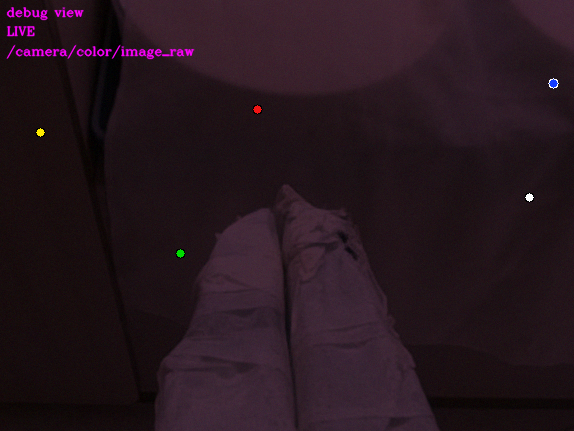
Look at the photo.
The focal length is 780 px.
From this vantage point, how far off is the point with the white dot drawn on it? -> 54.9 centimeters
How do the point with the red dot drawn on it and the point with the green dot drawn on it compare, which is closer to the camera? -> the point with the red dot drawn on it
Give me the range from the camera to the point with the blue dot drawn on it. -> 53.2 centimeters
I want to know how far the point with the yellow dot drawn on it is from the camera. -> 47.1 centimeters
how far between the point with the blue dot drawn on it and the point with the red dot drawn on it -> 19.6 centimeters
